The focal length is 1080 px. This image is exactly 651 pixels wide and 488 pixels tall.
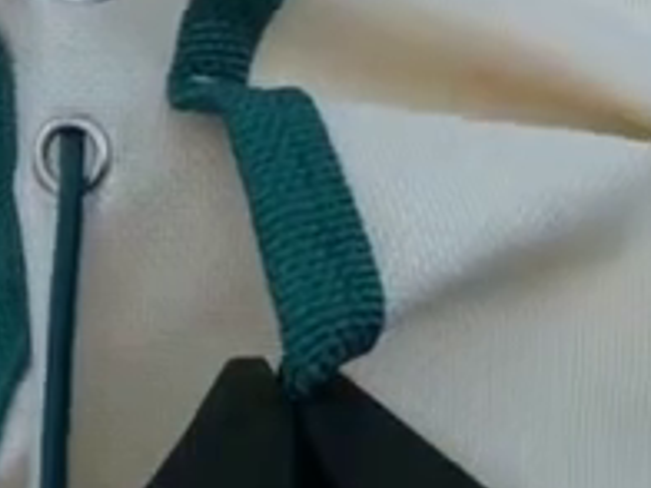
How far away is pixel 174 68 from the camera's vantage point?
0.135 metres

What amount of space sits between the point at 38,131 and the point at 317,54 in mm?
39

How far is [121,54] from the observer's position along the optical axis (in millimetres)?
134

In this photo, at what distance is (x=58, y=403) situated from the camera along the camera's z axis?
12.2 centimetres

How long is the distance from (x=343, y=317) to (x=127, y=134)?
0.128 ft

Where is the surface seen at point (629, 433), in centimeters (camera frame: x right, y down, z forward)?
(3.5, 2.2, 13.2)

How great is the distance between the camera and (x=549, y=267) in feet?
0.434

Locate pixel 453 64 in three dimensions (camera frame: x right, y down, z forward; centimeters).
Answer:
(1.7, -2.4, 15.0)

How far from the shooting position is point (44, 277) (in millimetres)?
126

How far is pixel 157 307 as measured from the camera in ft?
0.409

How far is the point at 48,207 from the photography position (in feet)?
0.420

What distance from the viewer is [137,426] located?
4.78 inches

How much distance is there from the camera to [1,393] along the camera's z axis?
0.124 m

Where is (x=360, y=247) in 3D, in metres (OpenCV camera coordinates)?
(0.003, 0.000, 0.117)
